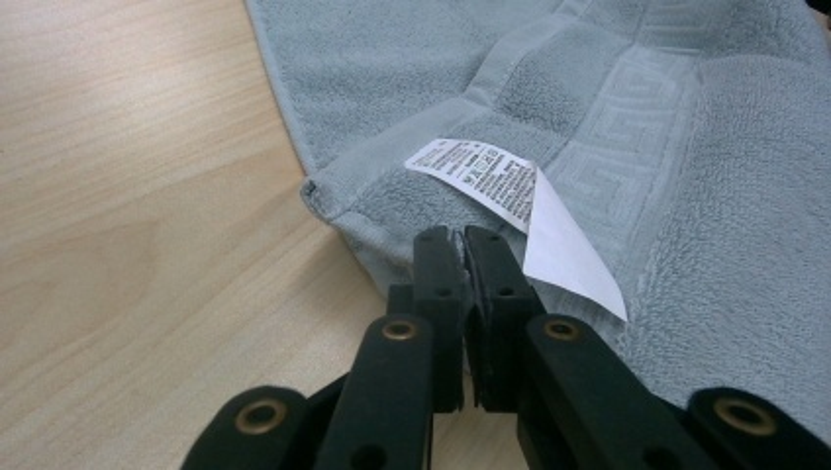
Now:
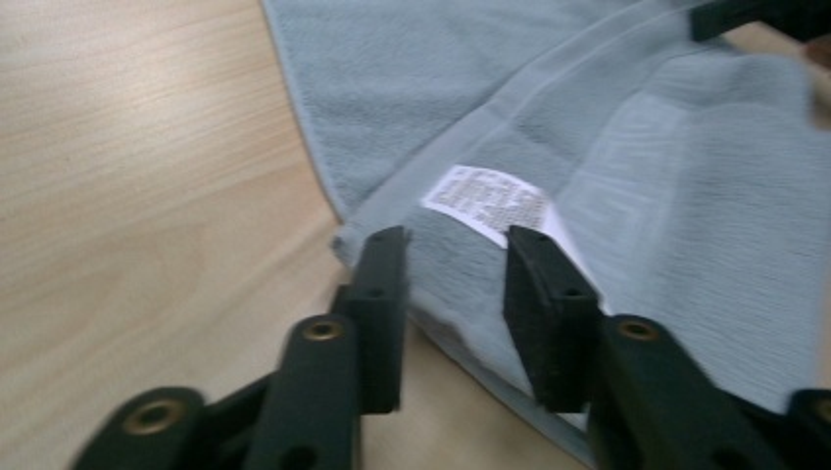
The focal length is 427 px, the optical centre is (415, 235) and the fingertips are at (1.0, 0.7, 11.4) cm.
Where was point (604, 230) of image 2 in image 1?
[597, 201]
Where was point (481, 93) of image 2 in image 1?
[473, 61]
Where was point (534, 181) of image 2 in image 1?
[521, 154]
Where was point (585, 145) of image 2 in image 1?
[577, 112]
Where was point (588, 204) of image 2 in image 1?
[581, 176]
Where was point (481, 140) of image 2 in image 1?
[462, 120]
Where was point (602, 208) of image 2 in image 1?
[596, 180]
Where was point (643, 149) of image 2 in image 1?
[642, 114]
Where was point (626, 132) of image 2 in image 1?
[622, 95]
